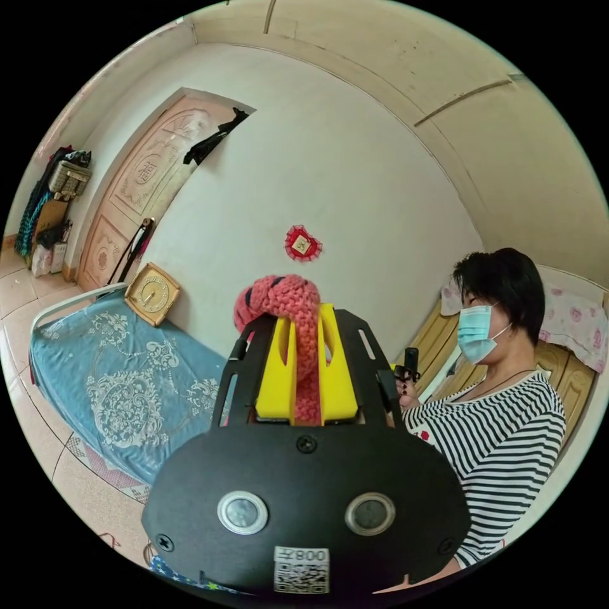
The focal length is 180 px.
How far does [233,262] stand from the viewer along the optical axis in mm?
1107

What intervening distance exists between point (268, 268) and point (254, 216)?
356mm

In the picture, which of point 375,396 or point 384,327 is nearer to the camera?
point 375,396

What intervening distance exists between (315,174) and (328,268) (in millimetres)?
674

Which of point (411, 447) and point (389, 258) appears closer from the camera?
point (411, 447)

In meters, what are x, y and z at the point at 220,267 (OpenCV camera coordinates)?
(-0.582, -0.287, 1.098)

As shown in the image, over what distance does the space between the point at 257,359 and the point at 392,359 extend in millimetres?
1865

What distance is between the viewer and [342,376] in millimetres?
75

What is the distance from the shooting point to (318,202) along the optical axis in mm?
1082

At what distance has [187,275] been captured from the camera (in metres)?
1.060

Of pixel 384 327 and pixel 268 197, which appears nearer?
pixel 268 197

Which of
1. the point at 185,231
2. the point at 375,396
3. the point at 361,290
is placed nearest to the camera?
the point at 375,396

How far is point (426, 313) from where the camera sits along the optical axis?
5.051 feet

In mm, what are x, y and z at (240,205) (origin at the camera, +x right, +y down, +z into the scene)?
(-435, -680, 1006)

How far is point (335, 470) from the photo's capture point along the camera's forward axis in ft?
0.133

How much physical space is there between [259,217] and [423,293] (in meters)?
1.507

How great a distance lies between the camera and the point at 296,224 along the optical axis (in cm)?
110.8

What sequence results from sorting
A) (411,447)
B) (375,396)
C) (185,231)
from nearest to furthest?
(411,447)
(375,396)
(185,231)

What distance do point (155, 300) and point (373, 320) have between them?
1.661 m

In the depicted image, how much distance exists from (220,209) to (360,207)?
0.962m

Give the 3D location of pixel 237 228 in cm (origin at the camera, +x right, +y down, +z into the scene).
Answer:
(-45.6, -53.1, 104.7)

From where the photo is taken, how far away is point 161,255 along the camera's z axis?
3.192ft

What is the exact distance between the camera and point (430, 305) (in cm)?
151.7
